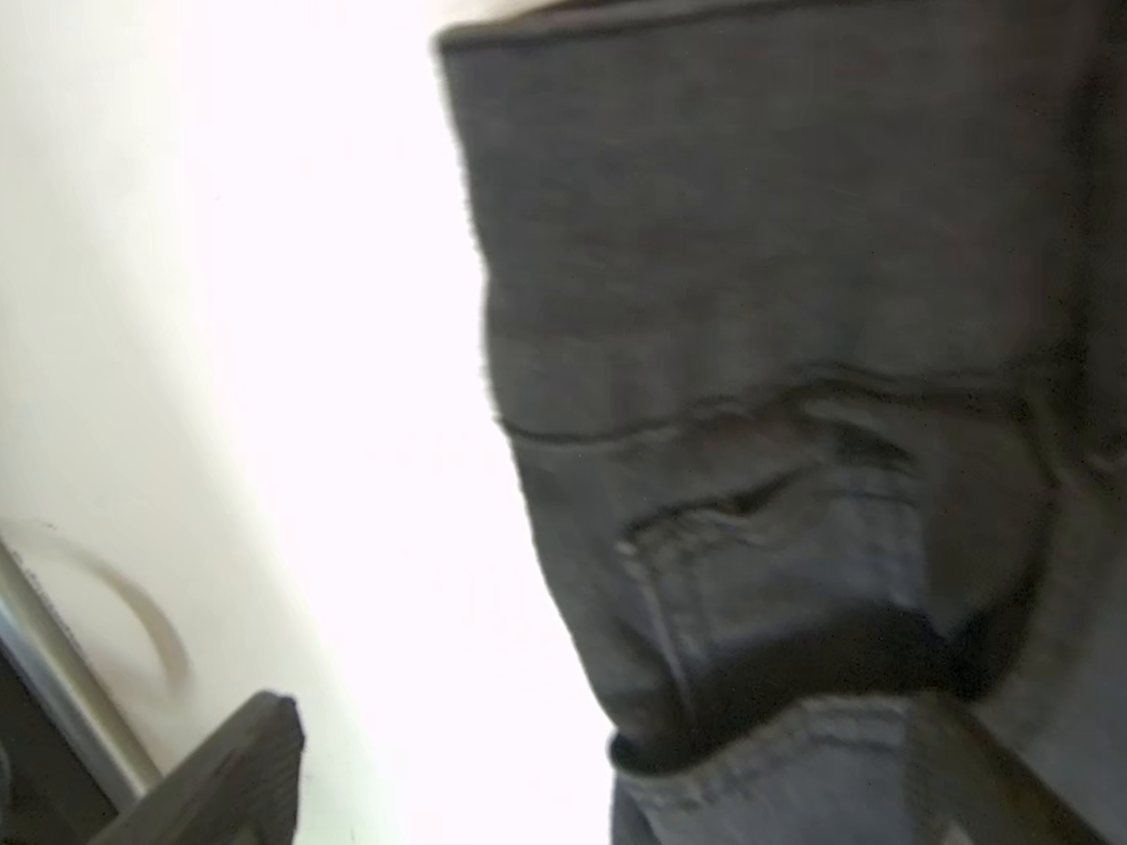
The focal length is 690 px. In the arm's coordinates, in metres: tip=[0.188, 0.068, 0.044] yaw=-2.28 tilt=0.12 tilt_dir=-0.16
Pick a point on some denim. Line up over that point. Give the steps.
Denim: pixel (1030, 228)
Going straight down, the gripper lands at: (605, 610)
Offset right in the image ≈ 0.058 m
Offset up in the image ≈ 0.062 m
Image right, in the arm's axes = (cos(yaw), sin(yaw)) = (cos(-2.28), sin(-2.28)) = (-0.651, -0.759)
Image up, in the arm's axes = (-sin(yaw), cos(yaw)) = (0.759, -0.651)
Move = offset right × image right + offset up × image up = 0.058 × (-0.651, -0.759) + 0.062 × (0.759, -0.651) = (0.009, -0.084) m
Target = tip + move = (0.188, 0.068) + (0.009, -0.084) = (0.197, -0.016) m
Distance to move = √(0.009² + (-0.084)²) = 0.084 m
Lined up before the move (within 0.02 m)? 0.084 ≥ 0.02, so no
